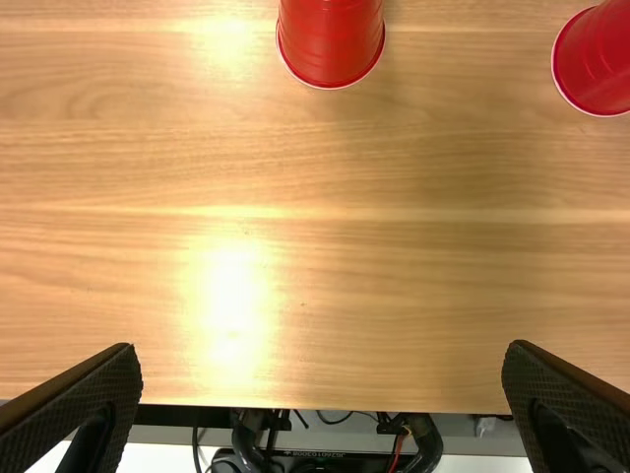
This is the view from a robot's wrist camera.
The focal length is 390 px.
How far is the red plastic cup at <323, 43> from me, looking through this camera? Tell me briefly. Its depth is about 27.3 centimetres.
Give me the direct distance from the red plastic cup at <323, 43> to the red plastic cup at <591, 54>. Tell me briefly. Roughly 21.1 centimetres in a straight line.
